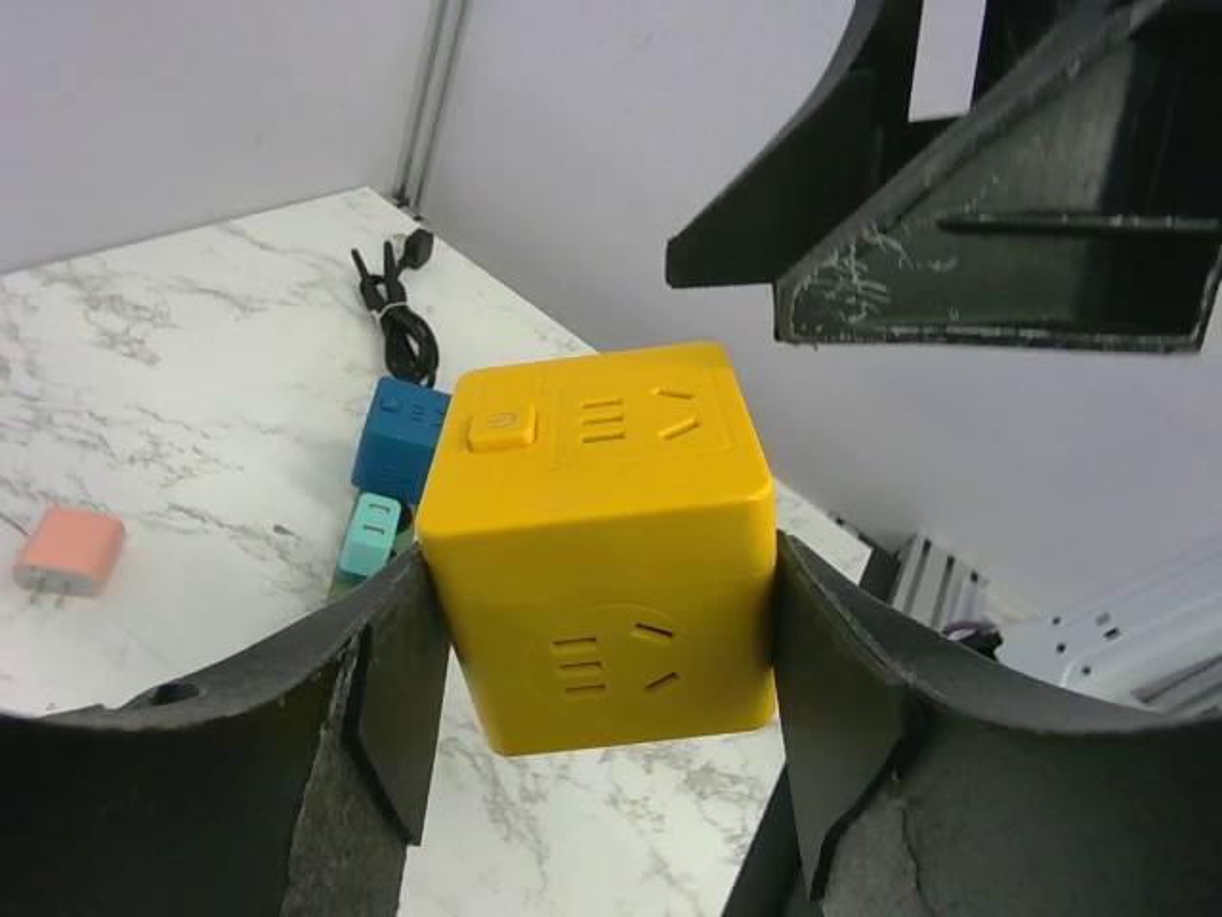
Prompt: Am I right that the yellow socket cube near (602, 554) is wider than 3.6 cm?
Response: yes

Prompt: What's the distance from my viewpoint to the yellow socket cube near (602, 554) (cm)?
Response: 12.1 cm

